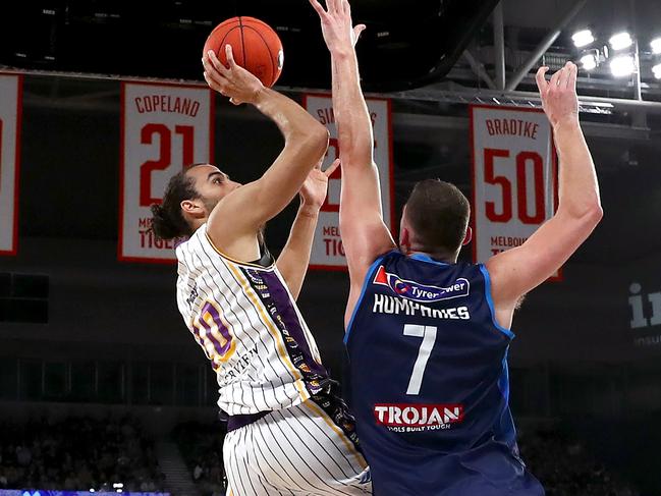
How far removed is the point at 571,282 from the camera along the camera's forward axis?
4492 centimetres

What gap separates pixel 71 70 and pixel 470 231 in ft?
51.9

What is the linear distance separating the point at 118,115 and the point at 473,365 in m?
23.2

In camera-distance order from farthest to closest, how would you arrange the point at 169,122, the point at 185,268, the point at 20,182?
the point at 20,182 > the point at 169,122 > the point at 185,268

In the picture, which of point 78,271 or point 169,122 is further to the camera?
point 78,271

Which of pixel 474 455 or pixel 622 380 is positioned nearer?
pixel 474 455

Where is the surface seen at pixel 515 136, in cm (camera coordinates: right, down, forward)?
(233, -140, 2191)

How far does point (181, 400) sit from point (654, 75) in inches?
812

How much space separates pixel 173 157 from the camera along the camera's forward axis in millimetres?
20489

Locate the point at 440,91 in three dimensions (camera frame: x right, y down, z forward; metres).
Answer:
(1.49, -2.12, 23.57)

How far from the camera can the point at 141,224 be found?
20.0 m

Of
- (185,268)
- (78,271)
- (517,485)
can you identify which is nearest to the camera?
(517,485)

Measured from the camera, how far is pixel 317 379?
6.80 m

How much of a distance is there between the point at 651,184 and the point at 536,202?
15641mm

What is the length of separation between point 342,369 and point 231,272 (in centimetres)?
3664

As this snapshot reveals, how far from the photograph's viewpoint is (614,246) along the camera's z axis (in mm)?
43244

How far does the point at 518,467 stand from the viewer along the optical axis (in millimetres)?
6005

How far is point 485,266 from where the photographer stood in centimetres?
619

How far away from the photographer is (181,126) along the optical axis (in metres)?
20.7

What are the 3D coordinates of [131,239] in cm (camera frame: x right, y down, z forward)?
(-227, -9, 1991)

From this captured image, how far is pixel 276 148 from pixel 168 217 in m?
24.6

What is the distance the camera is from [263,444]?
665cm

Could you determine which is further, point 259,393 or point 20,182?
point 20,182
